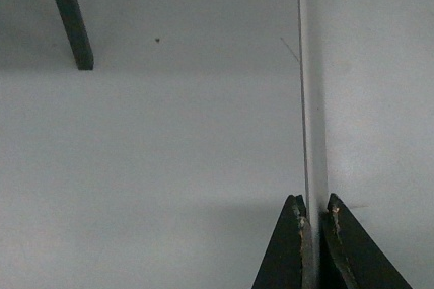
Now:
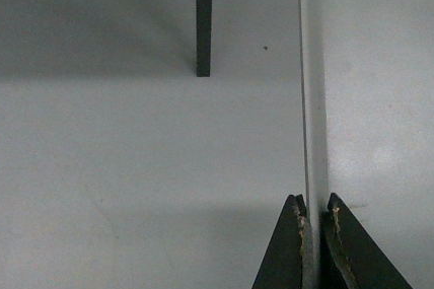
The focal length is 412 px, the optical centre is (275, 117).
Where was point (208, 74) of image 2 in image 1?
[91, 67]
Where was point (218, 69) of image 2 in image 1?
[103, 62]
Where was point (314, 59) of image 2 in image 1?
moved
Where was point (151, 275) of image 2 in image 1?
[5, 278]
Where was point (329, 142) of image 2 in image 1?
moved
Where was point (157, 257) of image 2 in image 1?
[14, 259]
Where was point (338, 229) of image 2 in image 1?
on the gripper
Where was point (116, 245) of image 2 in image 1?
out of view
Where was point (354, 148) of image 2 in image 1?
moved
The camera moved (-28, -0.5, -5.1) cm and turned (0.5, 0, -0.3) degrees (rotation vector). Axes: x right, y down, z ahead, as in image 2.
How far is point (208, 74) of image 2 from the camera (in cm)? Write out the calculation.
Match in image 1: (91, 67)
Lens distortion: small
With the camera's turn undone = (91, 67) rotated by (-0.5, 0, 0.3) degrees = (91, 70)
Shift in x = 91 - 208 = -117 px
Pixels from centre = 91 - 275 = -184 px
Depth = (focal length · move right - pixels from centre · move ahead) / shift = (412 · (-28) - (-184) · (-5.1)) / (-117) = (-11536 - 938.4) / (-117) = -12474.4 / (-117) = 106.6 cm
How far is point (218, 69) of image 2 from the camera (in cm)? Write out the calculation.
Match in image 1: (103, 62)
Lens distortion: small
With the camera's turn undone = (103, 62) rotated by (-0.5, 0, 0.3) degrees = (103, 65)
Shift in x = 103 - 218 = -115 px
Pixels from centre = 103 - 275 = -172 px
Depth = (focal length · move right - pixels from centre · move ahead) / shift = (412 · (-28) - (-172) · (-5.1)) / (-115) = (-11536 - 877.2) / (-115) = -12413.2 / (-115) = 107.9 cm
